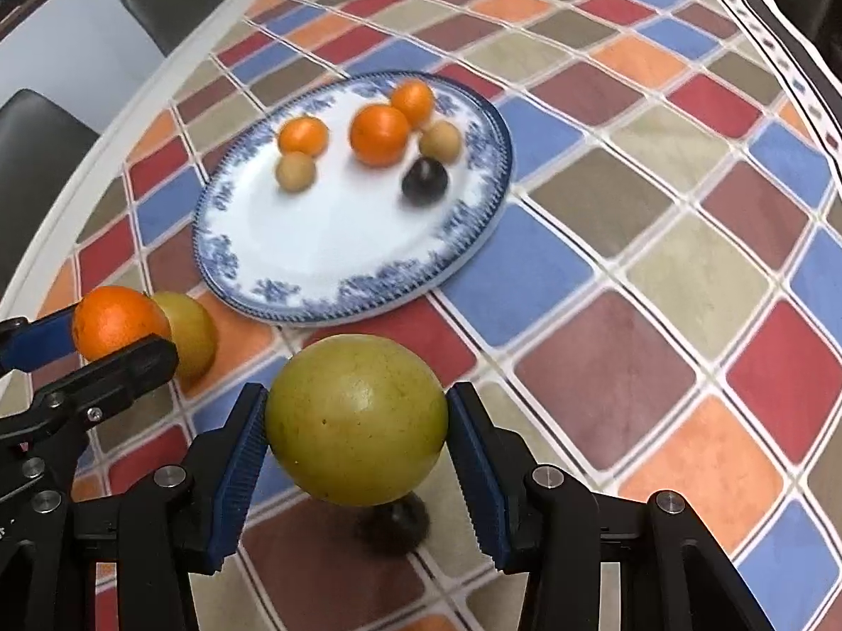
How far would I have to move to get from the dark round fruit at x=427, y=178 to the green round fruit at x=356, y=419 in a straight line in cm? No need to be exact.

17 centimeters

Work out which of the blue-patterned white plate and the green round fruit at x=356, y=419 is closer to the camera.

The green round fruit.

open gripper how much for the green round fruit at x=356, y=419 in cm? No need to be exact.

That'd be about 4 centimeters.

I want the one farther from the camera, the orange at x=111, y=316 or the dark round fruit at x=427, y=178.

The dark round fruit is farther.

